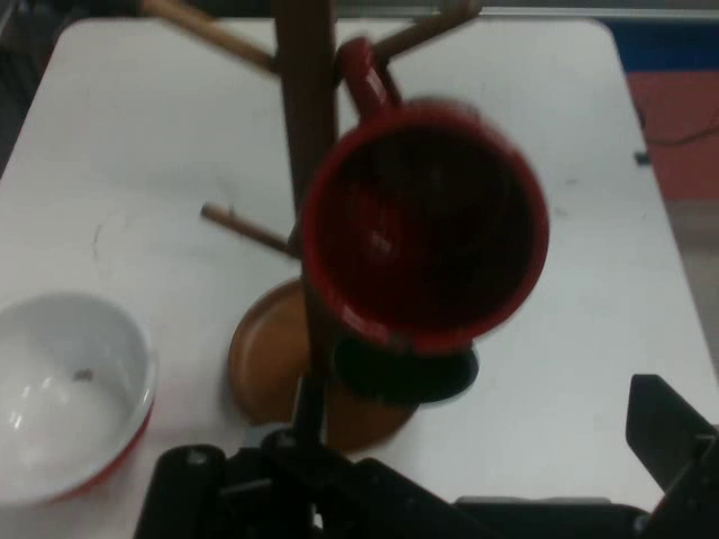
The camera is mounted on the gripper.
Question: Okay, the red bowl at x=66, y=394 versus the wooden mug tree at x=306, y=135: which one's closer to the camera?
1) the wooden mug tree
2) the red bowl
Answer: 1

Question: Okay, the spot at pixel x=654, y=371 versus the dark green mug at x=406, y=373: which one's closer to the camera?
1) the dark green mug at x=406, y=373
2) the spot at pixel x=654, y=371
Answer: 1

Question: Okay, the spot at pixel x=663, y=94 versus the red mug at x=424, y=225: which one's closer to the camera?
1) the spot at pixel x=663, y=94
2) the red mug at x=424, y=225
Answer: 2

Question: Okay, the spot at pixel x=655, y=39 versus the spot at pixel x=219, y=325: which one's closer to the camera?
1) the spot at pixel x=655, y=39
2) the spot at pixel x=219, y=325
Answer: 2

Question: Okay, the spot at pixel x=275, y=125 versus the spot at pixel x=242, y=48: which one's closer to the camera?
1) the spot at pixel x=275, y=125
2) the spot at pixel x=242, y=48
Answer: 2

Question: Give me the range from the camera to the spot at pixel x=21, y=133.
1) 684 mm
2) 480 mm
3) 236 mm
4) 337 mm
Answer: 1

Question: How much is the distance from the dark green mug at x=406, y=373 to the wooden mug tree at x=306, y=135?
1) 400 mm
2) 39 mm
3) 184 mm
4) 85 mm
Answer: 3

